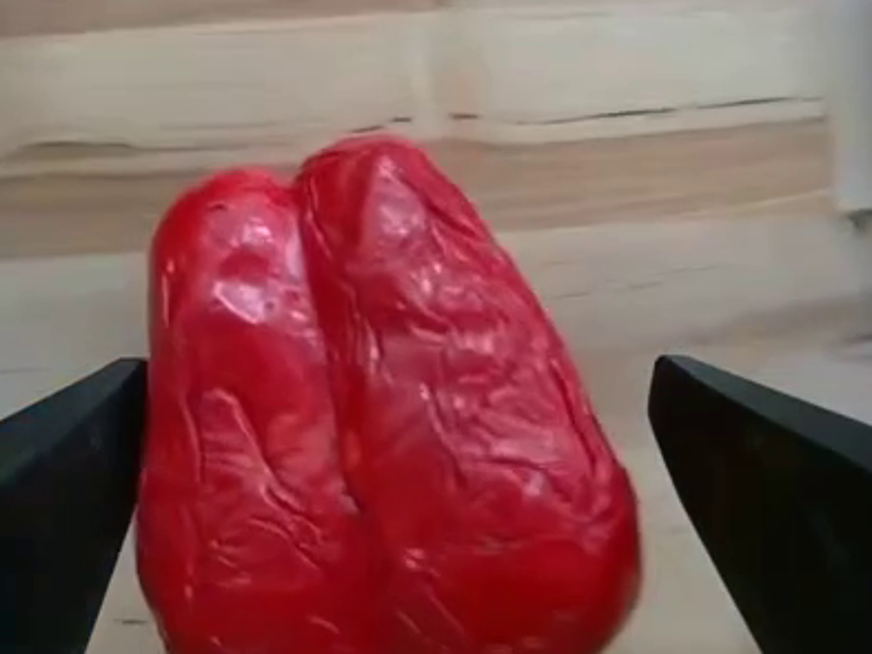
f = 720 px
<question>Distance from the end of the fingers to the red pepper seen at (380, 417), please. Answer in cm. Leave out the unit.</question>
<answer>2.3</answer>
